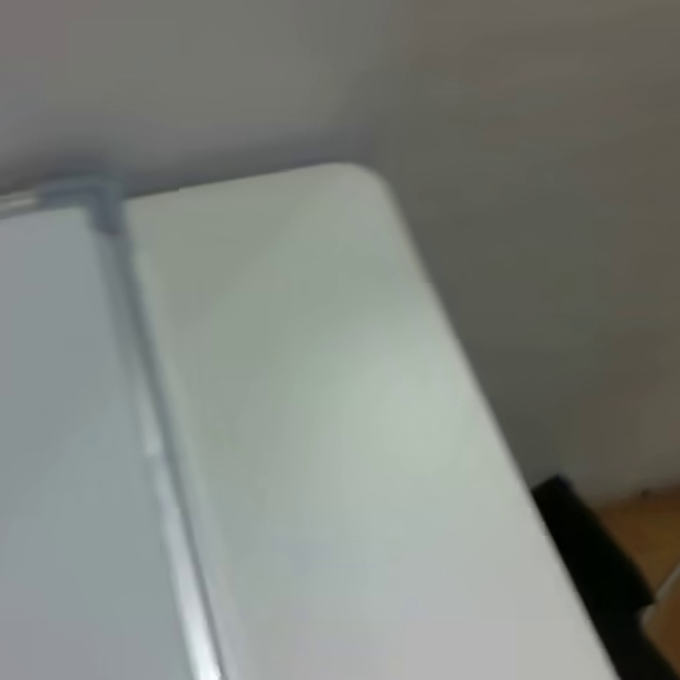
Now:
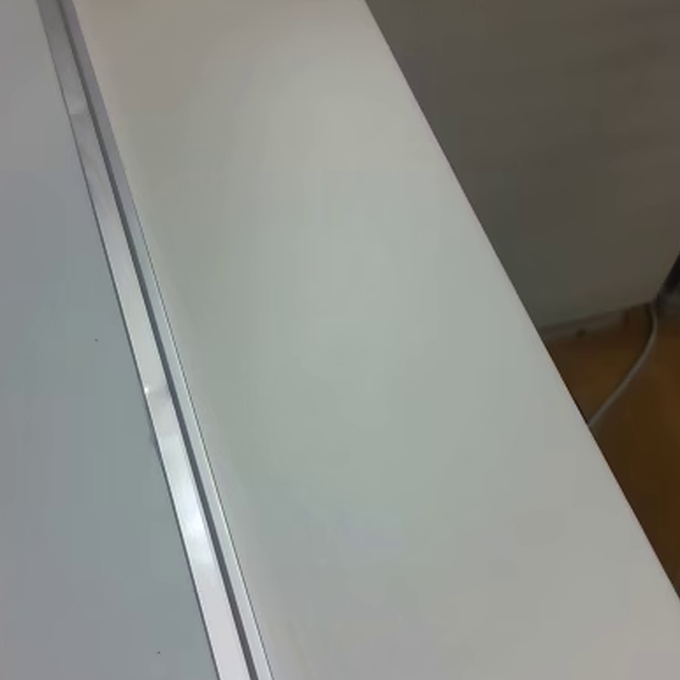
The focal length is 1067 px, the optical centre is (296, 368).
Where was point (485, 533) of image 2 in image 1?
out of view
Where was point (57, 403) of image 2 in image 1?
out of view
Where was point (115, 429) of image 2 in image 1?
out of view
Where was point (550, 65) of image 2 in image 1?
[609, 273]
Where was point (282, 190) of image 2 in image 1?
[351, 522]
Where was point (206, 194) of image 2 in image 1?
[274, 529]
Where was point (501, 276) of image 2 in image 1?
[586, 627]
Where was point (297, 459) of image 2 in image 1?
out of view
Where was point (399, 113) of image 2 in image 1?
[468, 422]
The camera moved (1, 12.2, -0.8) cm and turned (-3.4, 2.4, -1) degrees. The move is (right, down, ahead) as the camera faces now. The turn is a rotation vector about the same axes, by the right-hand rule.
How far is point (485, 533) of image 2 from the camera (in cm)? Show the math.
Same point in image 1: out of view, so can't triangulate
Estimated depth ≈ 39.0 cm
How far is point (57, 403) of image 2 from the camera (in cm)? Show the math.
Same point in image 1: out of view, so can't triangulate
Estimated depth ≈ 41.6 cm
